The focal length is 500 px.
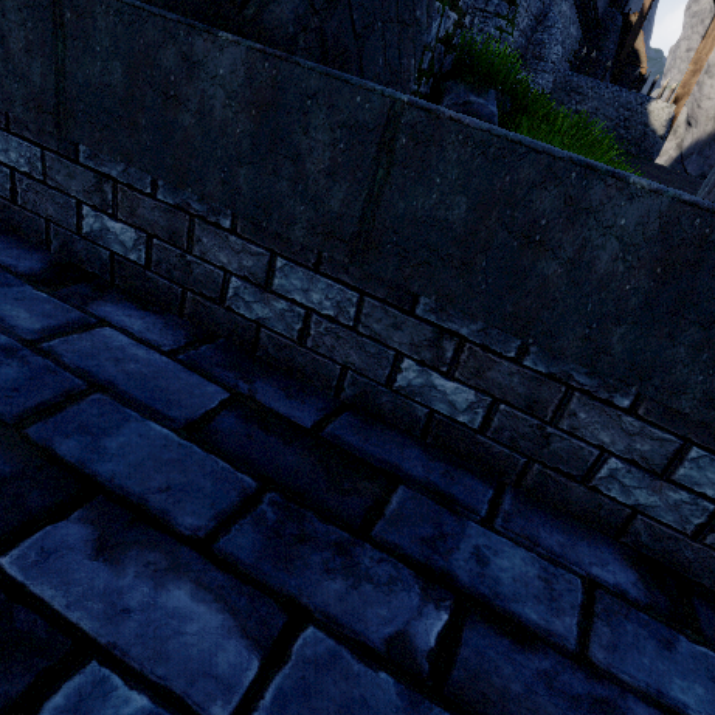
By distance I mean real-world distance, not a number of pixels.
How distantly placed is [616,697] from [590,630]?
0.17m

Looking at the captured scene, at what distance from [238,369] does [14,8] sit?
5.10 ft

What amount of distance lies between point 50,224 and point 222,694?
6.95 ft

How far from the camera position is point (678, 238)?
123 cm

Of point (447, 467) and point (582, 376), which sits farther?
point (447, 467)

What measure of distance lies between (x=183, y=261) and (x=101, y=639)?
4.60ft

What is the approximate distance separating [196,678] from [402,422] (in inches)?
41.3

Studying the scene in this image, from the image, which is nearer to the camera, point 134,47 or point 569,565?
point 569,565

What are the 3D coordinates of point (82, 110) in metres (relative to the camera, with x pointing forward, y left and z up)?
(2.01, 1.02, 0.93)

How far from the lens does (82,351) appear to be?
179 centimetres

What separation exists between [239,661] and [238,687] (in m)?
0.05

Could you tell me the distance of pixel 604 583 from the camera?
4.72 ft

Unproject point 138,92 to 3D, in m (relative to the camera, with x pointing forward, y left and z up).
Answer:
(1.86, 0.76, 0.94)

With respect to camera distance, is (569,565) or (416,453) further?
(416,453)

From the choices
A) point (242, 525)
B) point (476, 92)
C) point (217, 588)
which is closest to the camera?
point (217, 588)

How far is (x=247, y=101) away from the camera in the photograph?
168 cm

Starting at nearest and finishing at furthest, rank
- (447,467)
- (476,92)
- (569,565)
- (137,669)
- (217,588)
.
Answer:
(137,669) → (217,588) → (569,565) → (447,467) → (476,92)

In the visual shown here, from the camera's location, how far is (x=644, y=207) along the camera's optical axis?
4.09 feet

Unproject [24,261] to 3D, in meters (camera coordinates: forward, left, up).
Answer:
(2.25, 1.39, 0.40)

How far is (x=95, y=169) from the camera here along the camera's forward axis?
6.88 ft

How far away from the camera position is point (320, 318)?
1.85m

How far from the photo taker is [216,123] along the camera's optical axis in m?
1.76

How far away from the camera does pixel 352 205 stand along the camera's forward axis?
163cm
